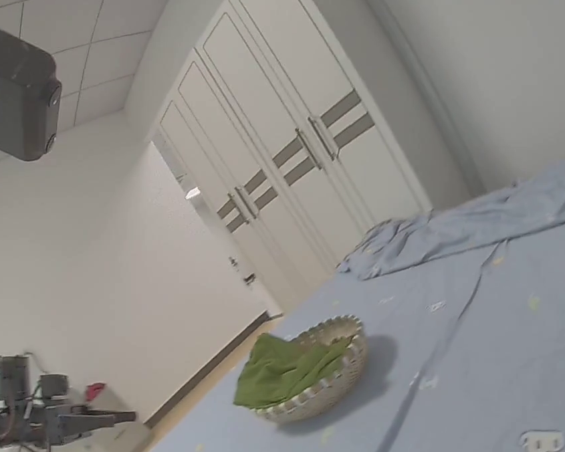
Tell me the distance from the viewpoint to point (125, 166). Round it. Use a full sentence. In camera coordinates, point (125, 166) has a depth of 3.9 m.
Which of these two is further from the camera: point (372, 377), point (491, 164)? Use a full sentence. Between point (372, 377) and point (491, 164), the one lying at greater depth is point (491, 164).
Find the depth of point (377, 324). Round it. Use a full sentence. The distance between the lens and point (377, 324) is 0.8 m.
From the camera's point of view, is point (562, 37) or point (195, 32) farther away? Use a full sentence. In terms of distance to the camera, between point (195, 32) and point (562, 37) the larger belongs to point (195, 32).
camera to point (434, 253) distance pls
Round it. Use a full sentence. Point (434, 253) sits 1.0 m from the camera.
